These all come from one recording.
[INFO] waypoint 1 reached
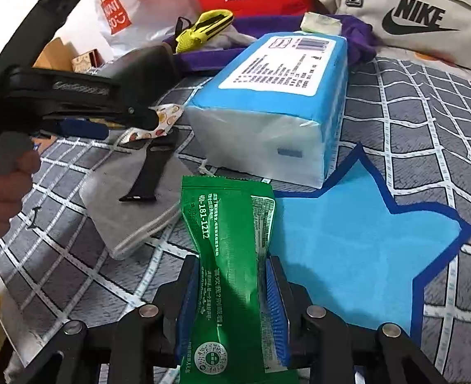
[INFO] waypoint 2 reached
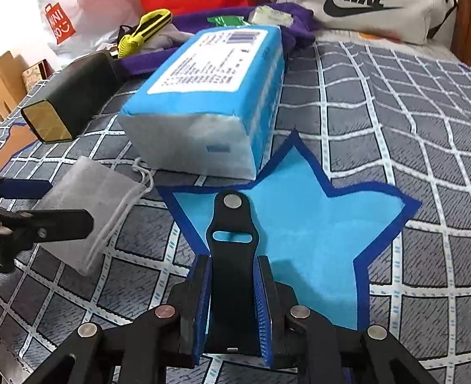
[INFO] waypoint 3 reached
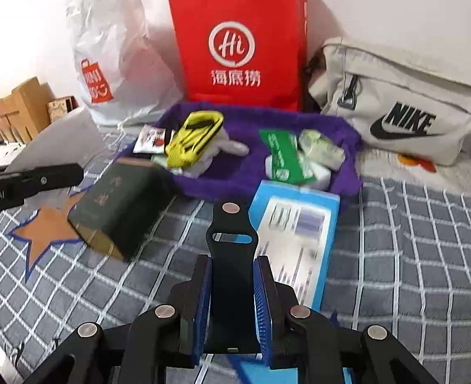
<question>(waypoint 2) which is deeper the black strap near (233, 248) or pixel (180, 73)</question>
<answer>Pixel (180, 73).</answer>
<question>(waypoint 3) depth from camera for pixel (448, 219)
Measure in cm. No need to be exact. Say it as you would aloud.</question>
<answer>Twenty-eight centimetres.</answer>
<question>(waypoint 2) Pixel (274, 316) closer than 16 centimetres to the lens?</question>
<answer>Yes.</answer>
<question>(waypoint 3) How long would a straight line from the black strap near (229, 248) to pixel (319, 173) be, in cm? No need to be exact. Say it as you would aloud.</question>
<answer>Twenty-two centimetres.</answer>
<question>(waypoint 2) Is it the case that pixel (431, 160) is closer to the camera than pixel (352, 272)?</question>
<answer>No.</answer>
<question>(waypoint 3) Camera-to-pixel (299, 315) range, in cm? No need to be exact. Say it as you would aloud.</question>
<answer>Eight centimetres.</answer>
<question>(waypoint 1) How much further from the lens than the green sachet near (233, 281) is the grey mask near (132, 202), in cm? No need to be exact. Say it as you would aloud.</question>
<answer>Nine centimetres.</answer>
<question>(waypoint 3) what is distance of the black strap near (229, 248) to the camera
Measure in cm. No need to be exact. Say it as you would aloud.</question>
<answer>Thirteen centimetres.</answer>
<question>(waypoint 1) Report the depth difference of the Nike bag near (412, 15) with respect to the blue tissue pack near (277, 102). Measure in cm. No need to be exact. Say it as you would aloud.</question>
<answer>Twelve centimetres.</answer>
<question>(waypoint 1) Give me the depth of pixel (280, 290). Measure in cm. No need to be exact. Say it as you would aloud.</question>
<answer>Eight centimetres.</answer>
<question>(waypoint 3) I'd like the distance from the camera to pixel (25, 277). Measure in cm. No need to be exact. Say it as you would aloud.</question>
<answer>Twenty-six centimetres.</answer>
